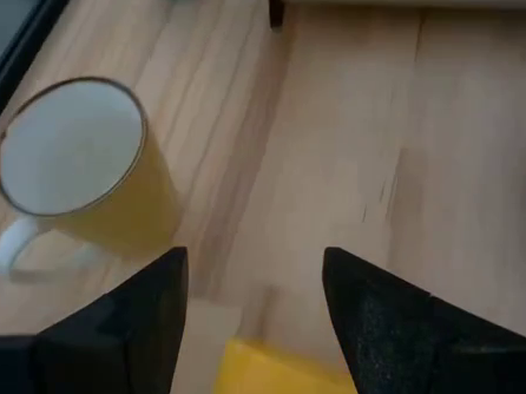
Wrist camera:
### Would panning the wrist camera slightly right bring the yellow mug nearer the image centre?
No

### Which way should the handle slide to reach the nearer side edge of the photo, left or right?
Left

